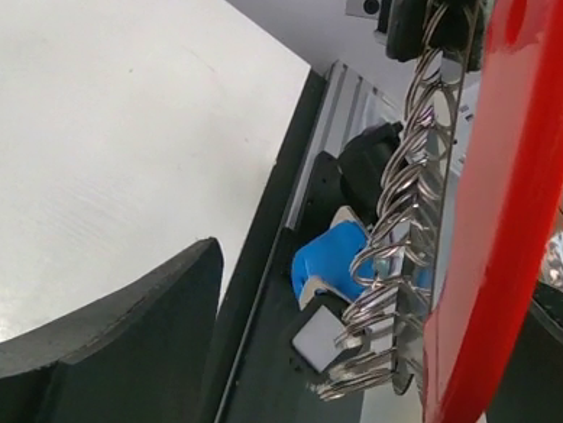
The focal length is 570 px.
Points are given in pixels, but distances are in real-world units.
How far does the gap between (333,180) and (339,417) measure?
268 mm

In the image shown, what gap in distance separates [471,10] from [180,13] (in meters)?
0.606

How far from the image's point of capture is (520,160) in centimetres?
6.3

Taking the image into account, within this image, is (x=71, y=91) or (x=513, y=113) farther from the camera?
(x=71, y=91)

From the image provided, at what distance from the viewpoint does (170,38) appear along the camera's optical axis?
0.655m

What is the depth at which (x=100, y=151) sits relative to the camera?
1.738 feet

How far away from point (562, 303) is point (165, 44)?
61.7cm

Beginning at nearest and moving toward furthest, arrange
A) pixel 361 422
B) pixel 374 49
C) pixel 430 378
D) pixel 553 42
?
1. pixel 553 42
2. pixel 430 378
3. pixel 361 422
4. pixel 374 49

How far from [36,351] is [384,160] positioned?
474mm

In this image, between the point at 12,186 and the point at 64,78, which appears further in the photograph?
the point at 64,78

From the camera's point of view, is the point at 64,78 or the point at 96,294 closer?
the point at 96,294

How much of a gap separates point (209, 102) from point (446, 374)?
588mm

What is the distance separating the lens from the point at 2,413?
0.059 meters

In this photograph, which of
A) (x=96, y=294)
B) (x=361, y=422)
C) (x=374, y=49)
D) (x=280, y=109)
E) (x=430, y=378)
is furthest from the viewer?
(x=374, y=49)

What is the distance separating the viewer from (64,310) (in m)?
0.443

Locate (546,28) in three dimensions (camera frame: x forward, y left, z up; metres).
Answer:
(0.060, -0.030, 0.020)

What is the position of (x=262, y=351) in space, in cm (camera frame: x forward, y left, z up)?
(51.7, 1.5, -12.4)

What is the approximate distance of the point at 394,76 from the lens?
846mm

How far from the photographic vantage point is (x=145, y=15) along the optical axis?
25.67 inches

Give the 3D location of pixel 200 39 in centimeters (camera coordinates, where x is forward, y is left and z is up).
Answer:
(68.5, 9.6, 20.6)

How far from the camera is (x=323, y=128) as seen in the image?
0.736 m

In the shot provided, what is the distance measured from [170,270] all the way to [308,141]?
0.599 metres

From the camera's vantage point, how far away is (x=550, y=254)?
0.890 m
